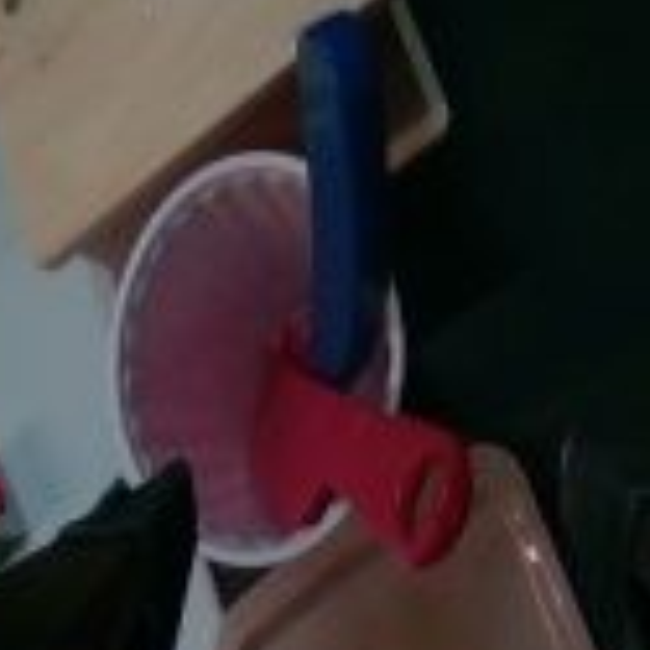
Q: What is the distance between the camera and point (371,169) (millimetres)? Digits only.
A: 211
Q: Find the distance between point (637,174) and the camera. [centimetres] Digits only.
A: 33.0
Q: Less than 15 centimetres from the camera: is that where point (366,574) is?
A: No.
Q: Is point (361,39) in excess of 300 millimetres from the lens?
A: No.
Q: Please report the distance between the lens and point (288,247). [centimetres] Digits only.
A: 30.0
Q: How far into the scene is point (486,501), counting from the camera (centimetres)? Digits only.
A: 32.9
